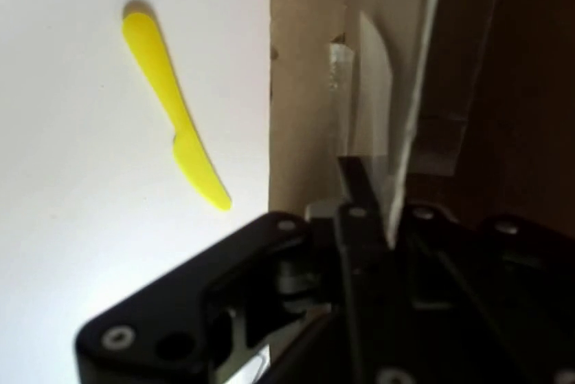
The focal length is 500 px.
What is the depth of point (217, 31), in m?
0.352
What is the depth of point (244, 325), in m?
0.113
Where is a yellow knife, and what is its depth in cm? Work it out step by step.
Location: (173, 109)
Opposite edges: (129, 2), (212, 206)
Size in the image = √((212 - 129)² + (206 - 2)²) = 220 px
True size ≈ 17.0 cm
Depth = focal length × true size / size in the image = 500 × 17.0 / 220 = 38.6 cm
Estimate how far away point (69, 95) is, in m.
0.350
